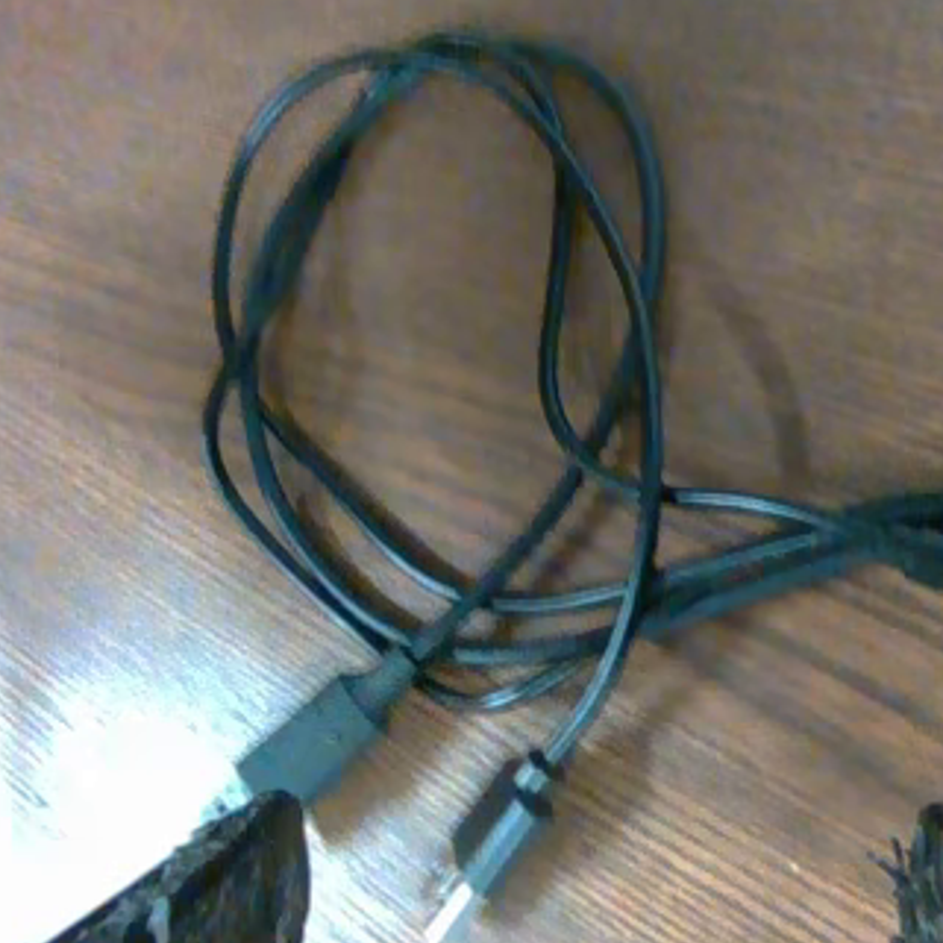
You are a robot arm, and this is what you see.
claw tip to the plug at <509, 818> distance (centimetres):
5.7
